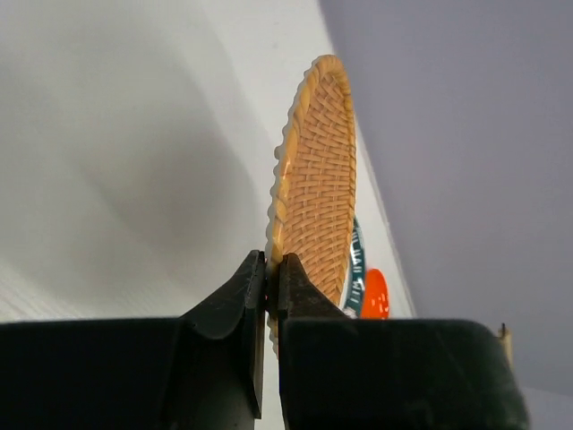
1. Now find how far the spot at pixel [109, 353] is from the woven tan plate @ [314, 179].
About 6.3 in.
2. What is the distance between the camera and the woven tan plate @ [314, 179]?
7.3 in or so.
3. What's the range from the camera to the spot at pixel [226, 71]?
Its depth is about 12.5 in.
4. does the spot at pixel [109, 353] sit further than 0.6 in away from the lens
yes
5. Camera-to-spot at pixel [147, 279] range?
I'd estimate 9.5 in.
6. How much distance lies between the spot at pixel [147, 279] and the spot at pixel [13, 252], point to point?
Close to 3.2 in.
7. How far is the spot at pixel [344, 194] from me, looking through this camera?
Close to 8.8 in.
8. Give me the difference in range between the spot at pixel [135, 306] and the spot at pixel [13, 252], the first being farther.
It's 2.2 in deeper.
